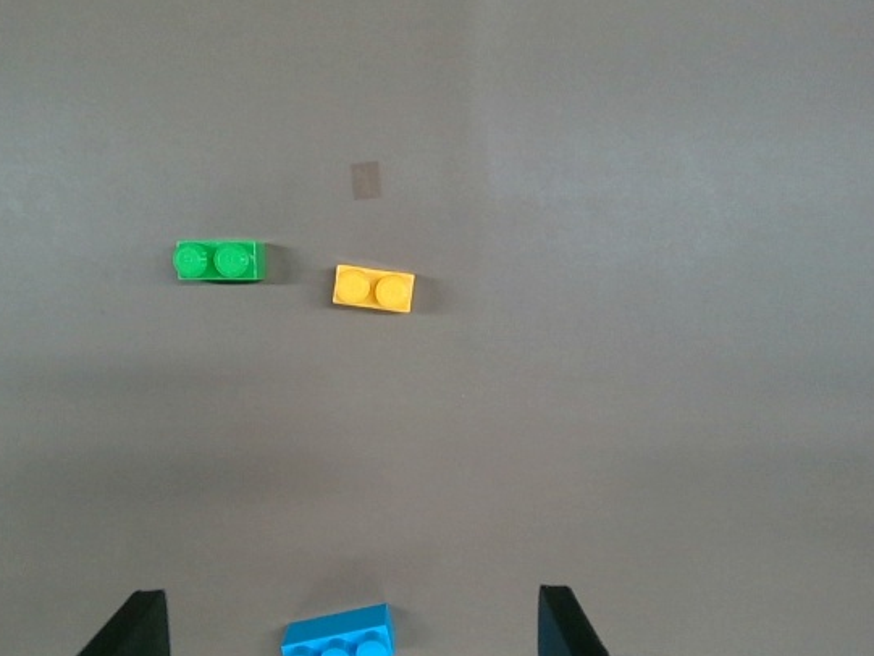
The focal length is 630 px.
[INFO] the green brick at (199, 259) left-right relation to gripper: left
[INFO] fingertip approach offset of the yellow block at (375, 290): 333mm
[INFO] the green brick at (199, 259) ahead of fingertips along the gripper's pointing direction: 325mm
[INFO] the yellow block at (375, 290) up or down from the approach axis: up
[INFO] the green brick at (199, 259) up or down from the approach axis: up
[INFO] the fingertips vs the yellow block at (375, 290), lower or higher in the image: lower
